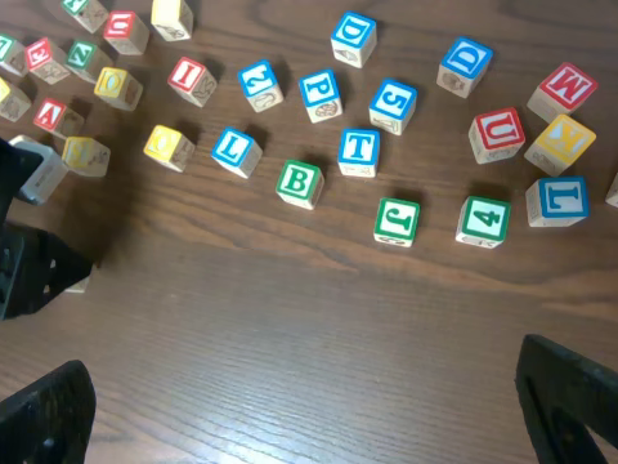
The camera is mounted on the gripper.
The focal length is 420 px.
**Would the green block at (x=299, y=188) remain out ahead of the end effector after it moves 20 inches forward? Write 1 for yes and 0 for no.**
0

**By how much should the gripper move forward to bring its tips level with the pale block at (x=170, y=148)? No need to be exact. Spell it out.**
twelve inches

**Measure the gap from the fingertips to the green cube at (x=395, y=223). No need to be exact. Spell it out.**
ten inches

